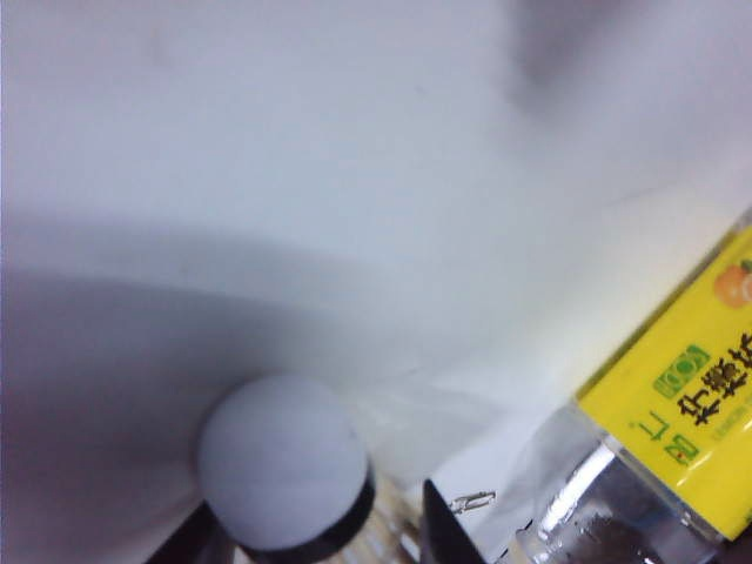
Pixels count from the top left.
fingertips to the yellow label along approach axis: 6.2 cm.
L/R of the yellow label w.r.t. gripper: Right.
